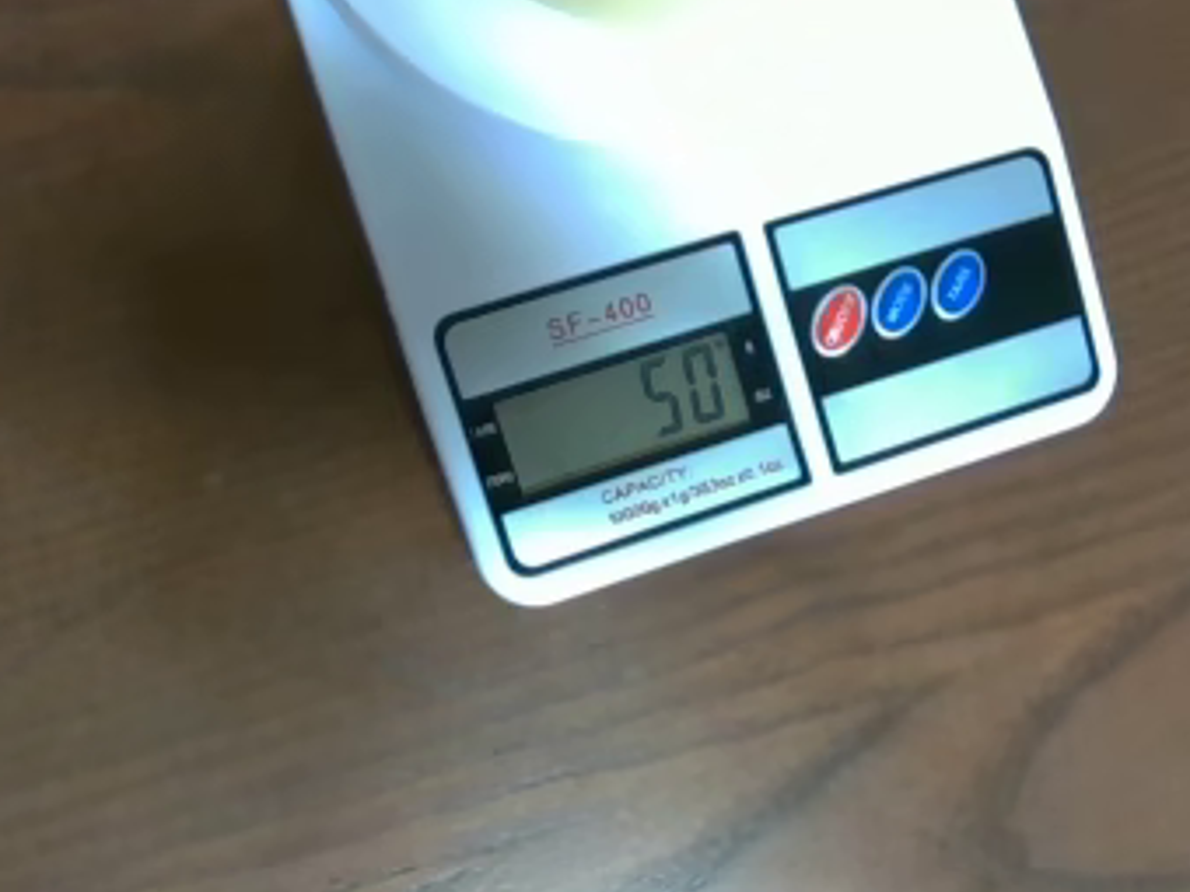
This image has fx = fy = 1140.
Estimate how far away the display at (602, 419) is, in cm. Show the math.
Actual size: about 5.0 cm
Edge pixels: (510, 449), (737, 378)
Size in the image = sqrt((737 - 510)^2 + (449 - 378)^2) = 238 px
Distance from the camera = focal length * actual size / size in the image = 1140 * 5.0 / 238 = 23.9 cm
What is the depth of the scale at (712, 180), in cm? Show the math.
Actual size: about 15.1 cm
Edge pixels: (389, 297), (1041, 84)
Size in the image = sqrt((1041 - 389)^2 + (297 - 84)^2) = 686 px
Distance from the camera = focal length * actual size / size in the image = 1140 * 15.1 / 686 = 25.1 cm
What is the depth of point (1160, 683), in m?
0.273
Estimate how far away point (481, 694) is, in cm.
24.9
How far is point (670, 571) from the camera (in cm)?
25.7
